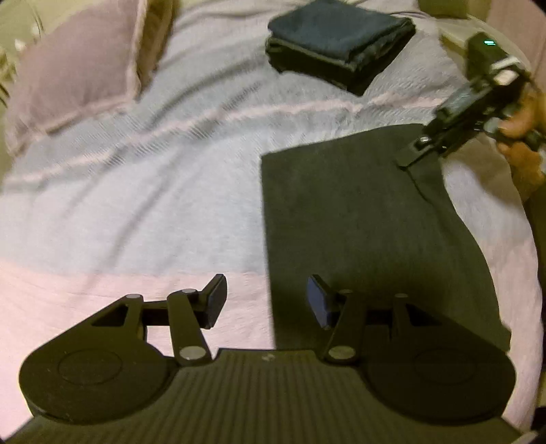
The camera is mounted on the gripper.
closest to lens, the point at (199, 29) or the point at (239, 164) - the point at (239, 164)
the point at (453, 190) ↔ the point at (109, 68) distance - 76.7 centimetres
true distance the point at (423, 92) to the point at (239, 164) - 35.5 centimetres
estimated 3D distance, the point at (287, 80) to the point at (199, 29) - 39.8 centimetres
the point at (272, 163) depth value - 35.3 centimetres
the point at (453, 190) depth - 28.6 centimetres
